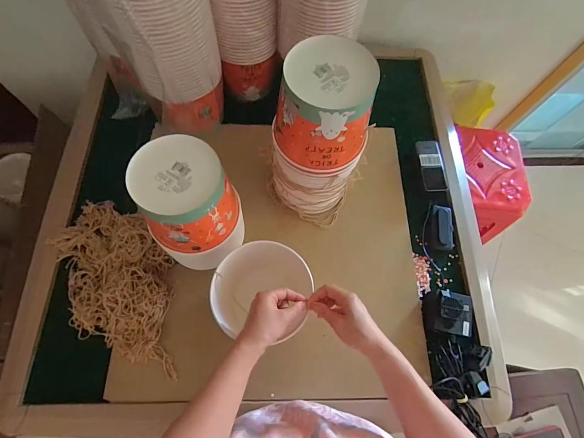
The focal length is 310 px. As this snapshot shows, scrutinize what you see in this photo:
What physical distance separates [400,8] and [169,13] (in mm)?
875

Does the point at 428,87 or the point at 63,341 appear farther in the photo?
the point at 428,87

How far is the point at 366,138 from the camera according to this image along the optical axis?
52.6 centimetres

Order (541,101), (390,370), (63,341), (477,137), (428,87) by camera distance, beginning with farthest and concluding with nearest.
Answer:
(541,101) → (477,137) → (428,87) → (63,341) → (390,370)

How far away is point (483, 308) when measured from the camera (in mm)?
630

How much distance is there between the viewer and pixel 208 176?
0.440m

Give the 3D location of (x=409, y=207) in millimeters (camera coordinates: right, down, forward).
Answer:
(269, -26, 704)

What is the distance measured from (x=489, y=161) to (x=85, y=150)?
3.735 feet

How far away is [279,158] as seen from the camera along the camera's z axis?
0.545m

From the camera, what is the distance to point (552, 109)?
1.434m

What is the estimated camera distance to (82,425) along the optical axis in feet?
1.875

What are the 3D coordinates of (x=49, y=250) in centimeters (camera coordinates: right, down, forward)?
(-48.3, 6.3, 61.5)

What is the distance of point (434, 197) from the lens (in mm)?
751

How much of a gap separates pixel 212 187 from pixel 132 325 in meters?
0.327

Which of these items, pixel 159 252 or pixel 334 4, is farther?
pixel 159 252

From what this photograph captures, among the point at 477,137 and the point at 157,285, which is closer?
the point at 157,285

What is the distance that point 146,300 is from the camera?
557 mm

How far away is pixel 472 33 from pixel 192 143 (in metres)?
1.120

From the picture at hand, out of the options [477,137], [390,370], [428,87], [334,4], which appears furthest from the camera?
[477,137]

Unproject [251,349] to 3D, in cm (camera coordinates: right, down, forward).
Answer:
(-5.3, 17.2, 40.7)

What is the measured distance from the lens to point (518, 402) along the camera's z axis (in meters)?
0.936

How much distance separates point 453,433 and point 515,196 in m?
0.811

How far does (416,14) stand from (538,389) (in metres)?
1.242
